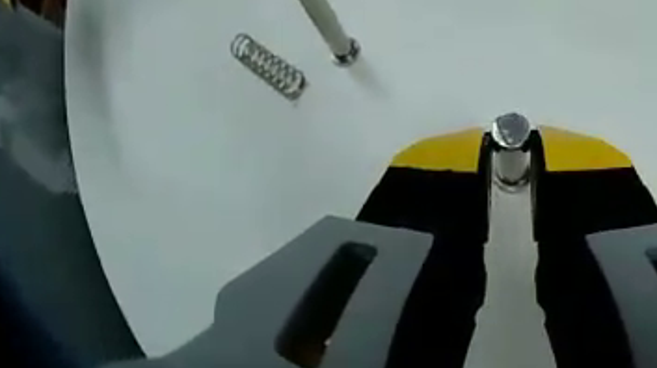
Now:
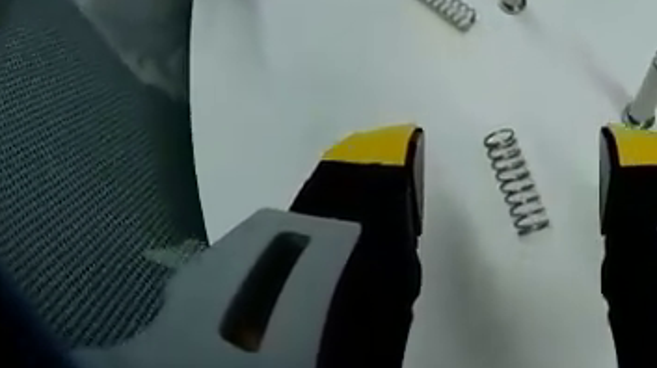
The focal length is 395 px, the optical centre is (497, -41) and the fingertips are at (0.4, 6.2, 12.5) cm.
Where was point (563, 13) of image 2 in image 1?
[403, 49]
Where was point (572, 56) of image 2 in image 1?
[419, 107]
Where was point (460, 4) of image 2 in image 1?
[286, 67]
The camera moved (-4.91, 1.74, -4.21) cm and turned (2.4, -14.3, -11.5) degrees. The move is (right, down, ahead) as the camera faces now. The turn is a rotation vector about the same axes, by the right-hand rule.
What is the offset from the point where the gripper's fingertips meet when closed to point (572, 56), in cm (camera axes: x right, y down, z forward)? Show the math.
Same point in image 1: (419, 107)
Lens distortion: too large to triangulate
Depth by eye ≈ 21.4 cm
Right of the camera ≈ 4.2 cm
Down from the camera ≈ 5.4 cm
From the fingertips = (right, down, depth) - fingertips = (4.2, 5.4, 21.4) - (0.4, 6.2, 12.5) = (3.8, -0.8, 8.9) cm
Between the fingers? no
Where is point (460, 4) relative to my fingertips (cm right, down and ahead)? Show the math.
Same point in image 1: (286, 67)
Lens distortion: too large to triangulate
Depth by eye ≈ 24.0 cm
Right of the camera = (x - centre x) × depth / focal length = (460 - 497) × 24.0 / 395 = -2.2 cm
Down from the camera = (y - centre y) × depth / focal length = (4 - (-41)) × 24.0 / 395 = 2.7 cm
From the fingertips = (right, down, depth) - fingertips = (-2.2, 2.7, 24.0) - (0.4, 6.2, 12.5) = (-2.6, -3.5, 11.5) cm
Between the fingers? no
